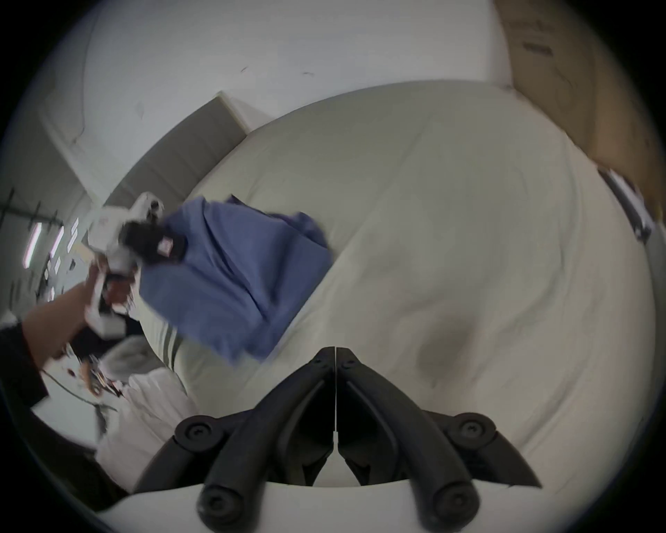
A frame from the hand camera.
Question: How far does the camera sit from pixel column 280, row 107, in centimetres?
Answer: 86.7

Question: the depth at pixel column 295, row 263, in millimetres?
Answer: 205

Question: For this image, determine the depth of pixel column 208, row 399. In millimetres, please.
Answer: 185

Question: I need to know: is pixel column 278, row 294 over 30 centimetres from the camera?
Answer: no

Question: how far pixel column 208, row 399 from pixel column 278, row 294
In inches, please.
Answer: 7.0

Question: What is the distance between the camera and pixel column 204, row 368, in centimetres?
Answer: 21.0

